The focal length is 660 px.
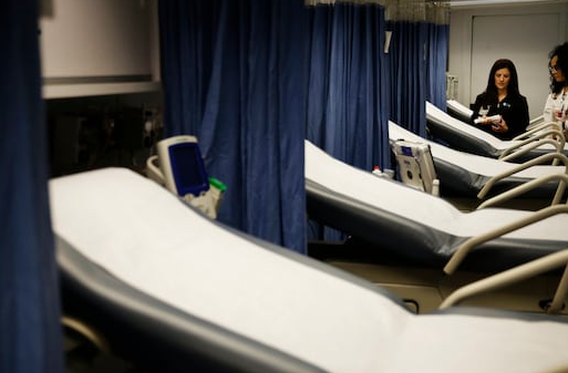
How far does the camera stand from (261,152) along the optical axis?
2.61 meters

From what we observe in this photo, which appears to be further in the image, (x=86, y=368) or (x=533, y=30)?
(x=533, y=30)

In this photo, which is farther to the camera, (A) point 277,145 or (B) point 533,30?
(B) point 533,30

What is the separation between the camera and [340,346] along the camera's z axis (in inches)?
72.9

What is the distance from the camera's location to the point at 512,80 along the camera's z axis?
20.5ft

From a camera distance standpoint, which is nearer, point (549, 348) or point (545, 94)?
point (549, 348)

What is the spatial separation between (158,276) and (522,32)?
7.97 meters

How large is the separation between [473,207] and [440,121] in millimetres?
2204

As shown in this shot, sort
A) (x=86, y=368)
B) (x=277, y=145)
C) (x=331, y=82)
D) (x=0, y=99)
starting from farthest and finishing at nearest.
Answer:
(x=331, y=82)
(x=277, y=145)
(x=86, y=368)
(x=0, y=99)

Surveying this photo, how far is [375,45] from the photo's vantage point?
4.16m

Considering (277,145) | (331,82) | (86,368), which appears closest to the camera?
(86,368)

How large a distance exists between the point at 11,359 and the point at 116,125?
1.61 metres

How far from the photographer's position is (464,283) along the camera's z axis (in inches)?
110

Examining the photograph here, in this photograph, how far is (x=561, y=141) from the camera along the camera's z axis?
4815 millimetres

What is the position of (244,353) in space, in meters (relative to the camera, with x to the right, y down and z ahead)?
(-0.10, 0.41, 1.64)

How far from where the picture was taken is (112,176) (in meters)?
2.30

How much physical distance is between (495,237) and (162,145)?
4.28 ft

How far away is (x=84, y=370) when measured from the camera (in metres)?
2.19

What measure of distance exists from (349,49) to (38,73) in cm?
323

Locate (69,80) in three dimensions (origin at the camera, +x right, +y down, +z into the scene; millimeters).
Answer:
(-687, -340, 2145)

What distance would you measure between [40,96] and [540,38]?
8726 millimetres

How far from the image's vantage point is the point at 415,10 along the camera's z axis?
19.7ft

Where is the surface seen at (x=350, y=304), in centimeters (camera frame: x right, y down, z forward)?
(21, 38, 210)
